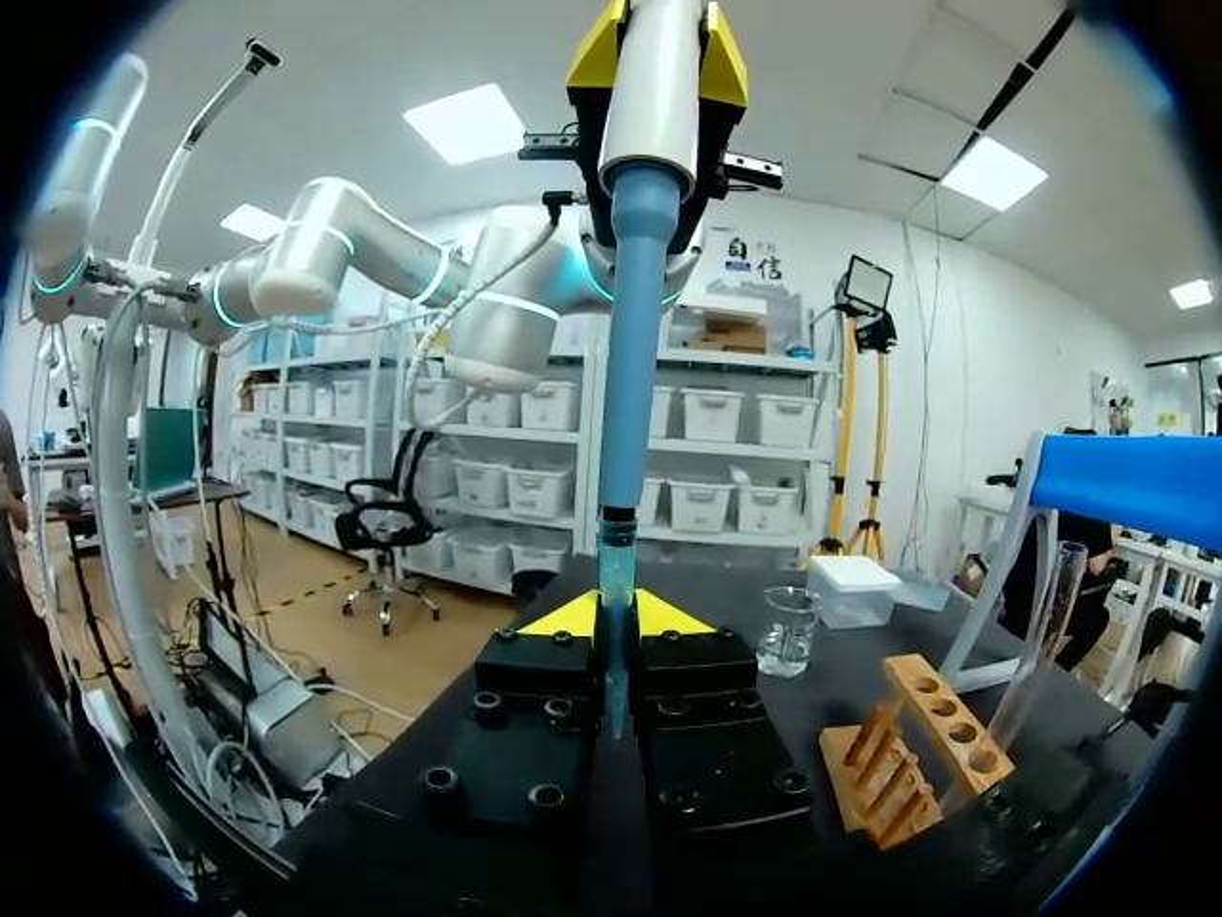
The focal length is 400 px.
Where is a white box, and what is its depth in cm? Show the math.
Position in the image: (711, 409)
Opposite edges: (686, 414), (739, 414)
Size in pixels = 739 - 686 = 53 px
Actual size: about 24.7 cm
Distance from the camera = focal length * actual size / size in pixels = 400 * 24.7 / 53 = 186.4 cm
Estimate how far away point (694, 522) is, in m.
1.802
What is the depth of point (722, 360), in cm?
176.6
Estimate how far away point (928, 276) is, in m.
2.005
